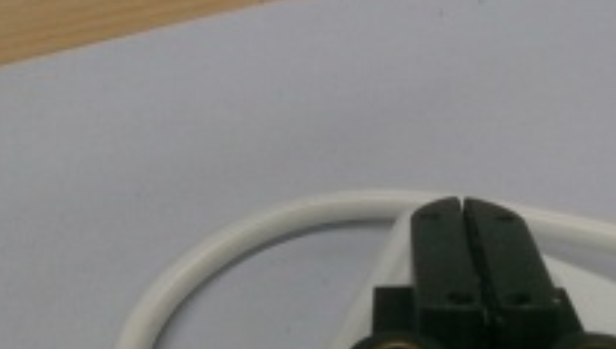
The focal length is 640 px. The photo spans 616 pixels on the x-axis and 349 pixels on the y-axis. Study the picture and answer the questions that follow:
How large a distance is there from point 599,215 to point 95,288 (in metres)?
0.12

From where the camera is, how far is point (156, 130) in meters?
0.17

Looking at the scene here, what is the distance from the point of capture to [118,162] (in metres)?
0.17

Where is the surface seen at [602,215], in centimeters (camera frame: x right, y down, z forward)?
(7.3, 1.0, 14.8)

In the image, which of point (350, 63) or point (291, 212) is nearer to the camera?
point (291, 212)

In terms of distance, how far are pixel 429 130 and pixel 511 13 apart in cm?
6.1

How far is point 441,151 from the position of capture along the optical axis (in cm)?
16.5

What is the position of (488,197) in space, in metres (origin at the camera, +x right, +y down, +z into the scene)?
(0.045, 0.006, 0.154)

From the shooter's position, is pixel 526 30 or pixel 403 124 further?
pixel 526 30

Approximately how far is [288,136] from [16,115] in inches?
2.87

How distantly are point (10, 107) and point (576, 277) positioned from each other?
15.4 cm

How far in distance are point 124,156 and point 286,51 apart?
57 millimetres

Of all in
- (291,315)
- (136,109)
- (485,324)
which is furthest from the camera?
(136,109)

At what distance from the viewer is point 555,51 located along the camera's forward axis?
0.19m

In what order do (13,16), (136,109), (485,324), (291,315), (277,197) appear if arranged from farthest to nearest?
(13,16) > (136,109) > (277,197) > (291,315) > (485,324)

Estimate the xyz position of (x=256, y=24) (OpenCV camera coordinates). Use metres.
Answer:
(-0.015, -0.046, 0.202)

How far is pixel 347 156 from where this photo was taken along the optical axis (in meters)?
0.17

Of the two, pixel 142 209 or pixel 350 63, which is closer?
pixel 142 209

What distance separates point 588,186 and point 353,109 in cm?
6.6

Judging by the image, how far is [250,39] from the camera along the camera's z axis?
0.650ft

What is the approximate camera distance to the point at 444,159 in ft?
0.54

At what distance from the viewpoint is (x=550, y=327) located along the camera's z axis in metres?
0.07

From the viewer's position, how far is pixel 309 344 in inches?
5.15
